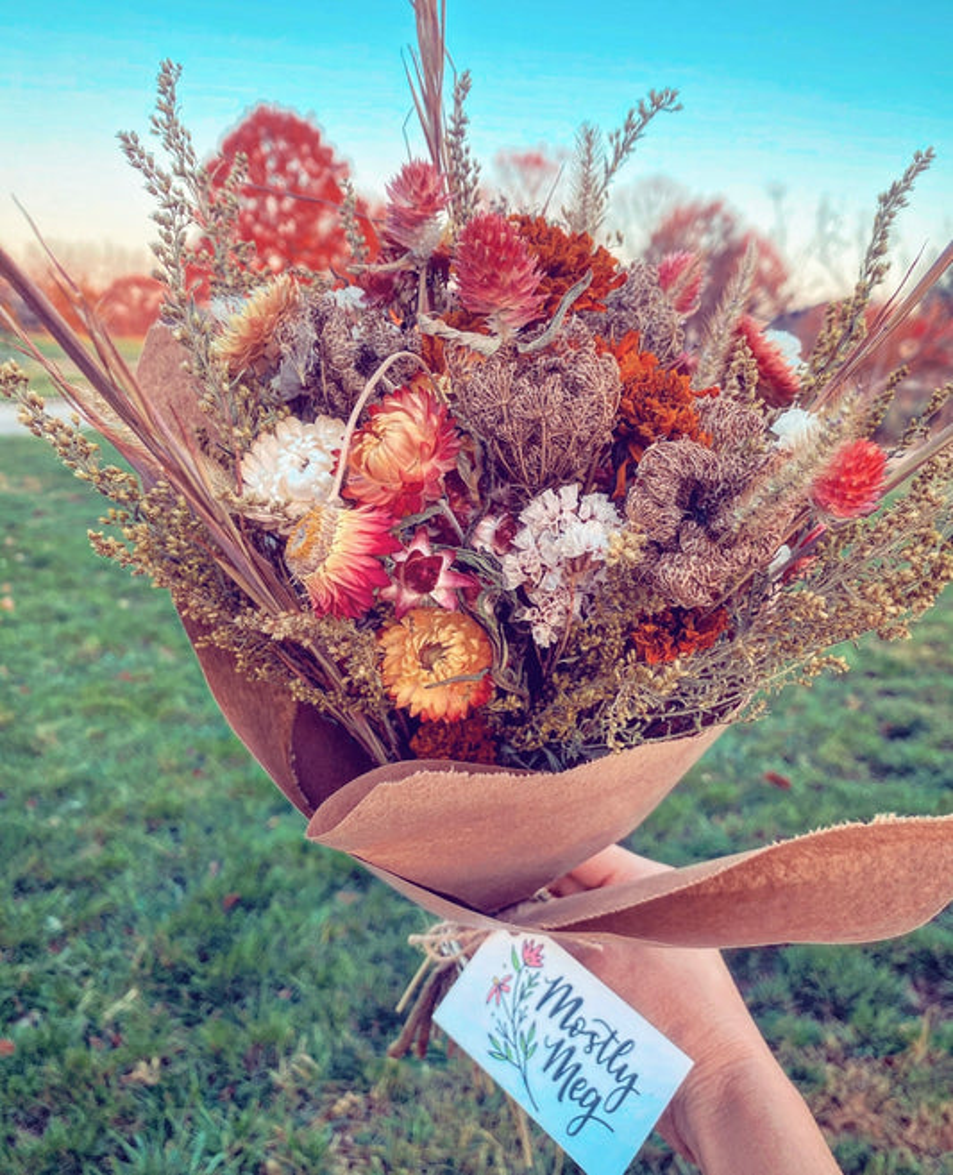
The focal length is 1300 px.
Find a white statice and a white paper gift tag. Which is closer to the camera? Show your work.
White statice: at (560, 557), depth ≈ 40.0 cm
White paper gift tag: at (564, 1048), depth ≈ 47.3 cm
Compare the depths: 40.0 < 47.3
Answer: white statice
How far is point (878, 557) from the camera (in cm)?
42.6
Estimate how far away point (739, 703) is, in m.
0.45
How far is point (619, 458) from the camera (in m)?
0.43
